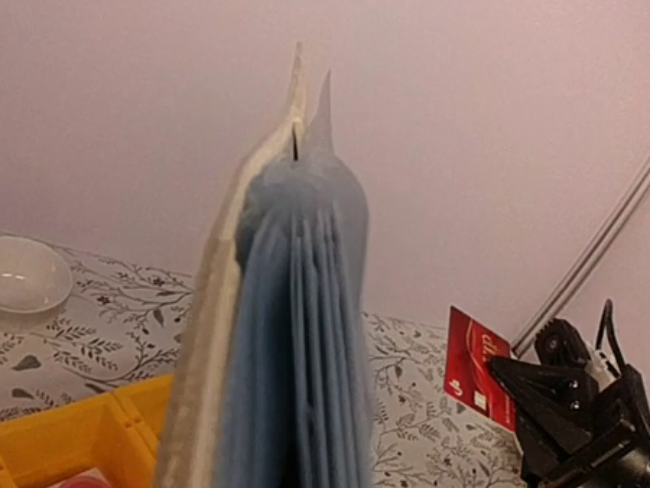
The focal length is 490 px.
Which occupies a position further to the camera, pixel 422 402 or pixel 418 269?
pixel 418 269

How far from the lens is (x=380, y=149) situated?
0.654 metres

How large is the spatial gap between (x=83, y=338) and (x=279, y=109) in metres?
0.351

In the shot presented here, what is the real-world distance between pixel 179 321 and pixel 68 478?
0.274 metres

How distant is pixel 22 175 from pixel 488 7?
62.8 centimetres

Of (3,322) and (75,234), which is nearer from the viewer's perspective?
(3,322)

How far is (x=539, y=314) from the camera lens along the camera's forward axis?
99.1 cm

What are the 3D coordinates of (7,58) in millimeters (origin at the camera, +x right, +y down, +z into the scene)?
(-345, -206, 435)

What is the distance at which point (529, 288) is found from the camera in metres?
0.935

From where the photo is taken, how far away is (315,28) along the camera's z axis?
53.3 cm

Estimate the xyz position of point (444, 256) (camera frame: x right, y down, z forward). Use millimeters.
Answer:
(199, 20, 808)

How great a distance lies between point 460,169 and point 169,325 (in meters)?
0.466

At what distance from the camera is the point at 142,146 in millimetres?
550

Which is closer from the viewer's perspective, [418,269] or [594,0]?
[594,0]

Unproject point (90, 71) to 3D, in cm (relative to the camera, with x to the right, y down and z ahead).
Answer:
(-25.7, -19.2, 47.9)

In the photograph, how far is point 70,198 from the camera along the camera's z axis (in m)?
0.555

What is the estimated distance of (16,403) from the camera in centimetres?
37.7

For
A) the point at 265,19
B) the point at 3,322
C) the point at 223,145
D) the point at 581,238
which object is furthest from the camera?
the point at 581,238

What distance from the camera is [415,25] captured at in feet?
1.850

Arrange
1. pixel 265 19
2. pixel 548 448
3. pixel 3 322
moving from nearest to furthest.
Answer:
pixel 548 448 < pixel 3 322 < pixel 265 19

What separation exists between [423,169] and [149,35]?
41.2cm

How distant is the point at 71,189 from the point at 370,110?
390 millimetres

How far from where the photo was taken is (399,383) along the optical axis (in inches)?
27.65
